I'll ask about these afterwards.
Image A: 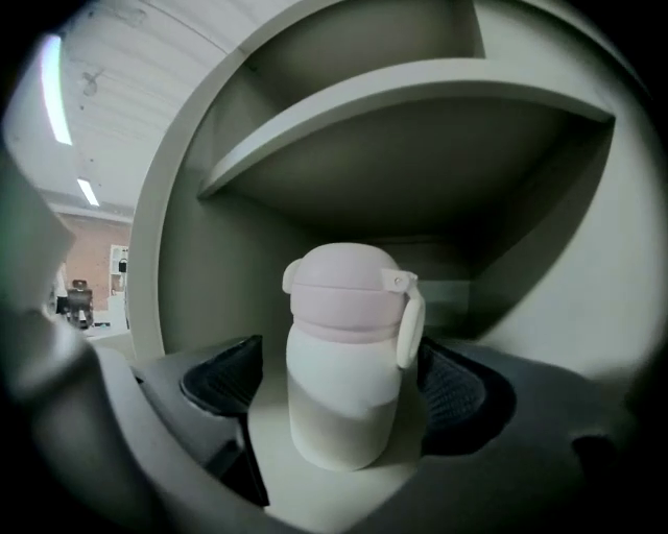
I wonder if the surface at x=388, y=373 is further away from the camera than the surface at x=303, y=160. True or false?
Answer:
false
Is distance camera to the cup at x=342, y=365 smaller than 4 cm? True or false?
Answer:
false
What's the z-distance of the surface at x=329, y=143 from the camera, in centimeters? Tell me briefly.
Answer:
8.3 cm from the camera.
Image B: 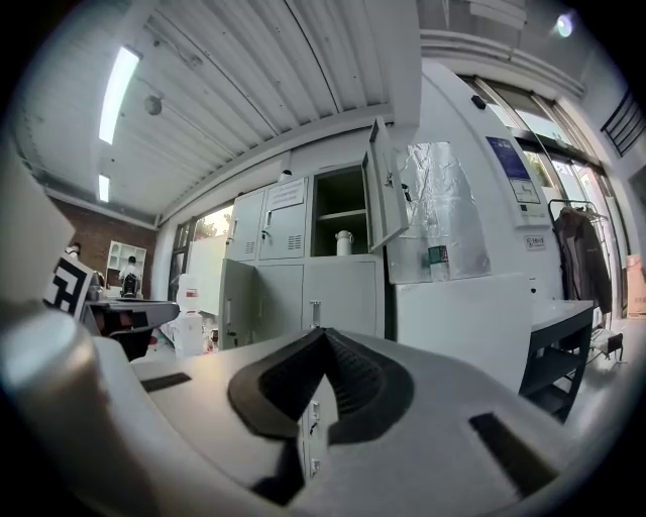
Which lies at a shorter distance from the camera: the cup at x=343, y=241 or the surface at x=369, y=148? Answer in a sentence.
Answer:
The nearer one is the surface at x=369, y=148.
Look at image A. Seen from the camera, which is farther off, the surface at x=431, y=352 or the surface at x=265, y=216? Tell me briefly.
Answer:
the surface at x=265, y=216
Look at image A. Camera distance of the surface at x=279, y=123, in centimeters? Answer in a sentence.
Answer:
It's roughly 6.7 cm from the lens.
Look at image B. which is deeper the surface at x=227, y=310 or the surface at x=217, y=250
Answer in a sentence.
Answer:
The farther one is the surface at x=217, y=250.
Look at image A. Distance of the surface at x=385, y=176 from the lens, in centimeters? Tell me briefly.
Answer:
About 11.9 cm from the camera.
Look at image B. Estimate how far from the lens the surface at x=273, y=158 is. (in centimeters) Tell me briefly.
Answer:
About 154.2 cm.
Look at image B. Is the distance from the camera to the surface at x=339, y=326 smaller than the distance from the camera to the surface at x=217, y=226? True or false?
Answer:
true
